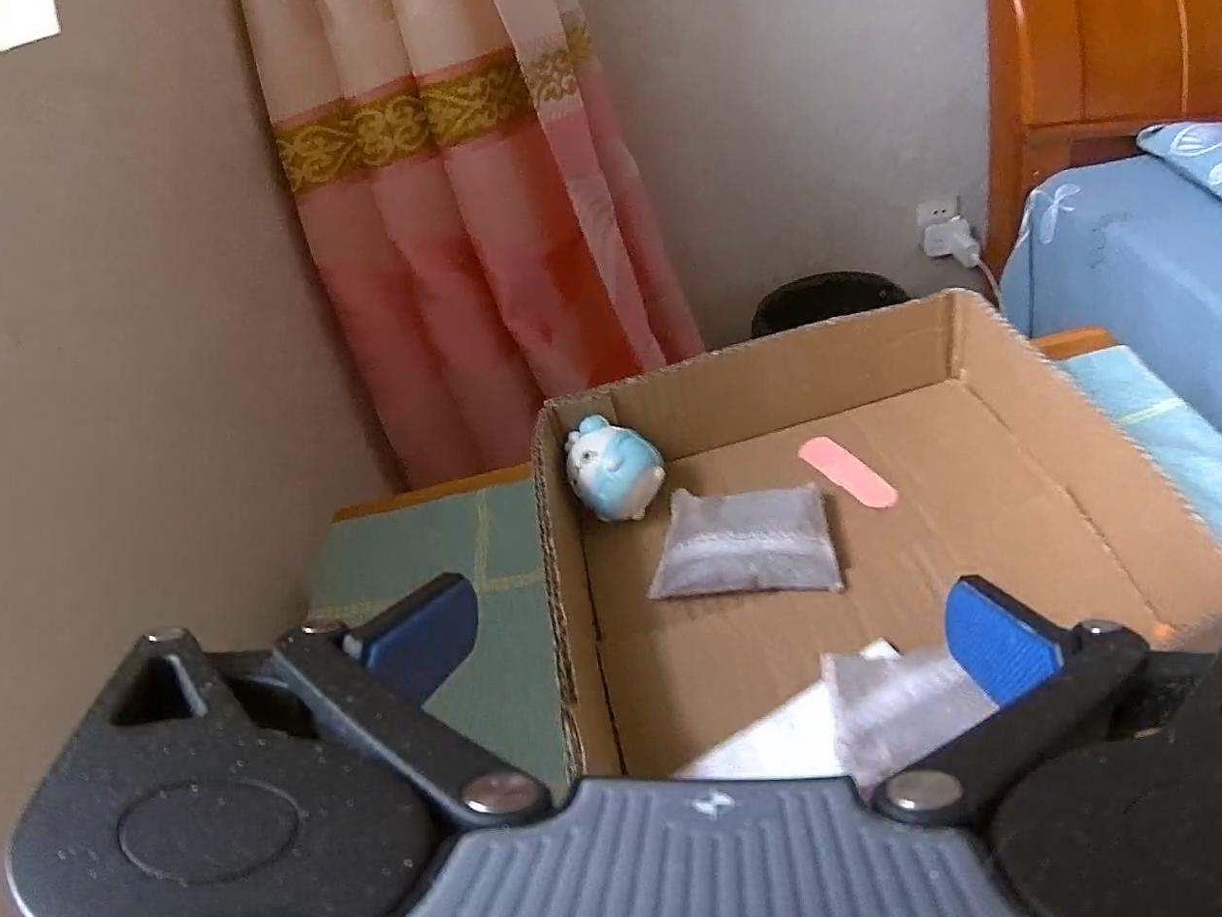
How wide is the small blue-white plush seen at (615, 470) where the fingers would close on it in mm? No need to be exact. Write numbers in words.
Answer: fifty-two millimetres
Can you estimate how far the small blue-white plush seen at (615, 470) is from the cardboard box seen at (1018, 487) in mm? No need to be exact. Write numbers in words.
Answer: two hundred nine millimetres
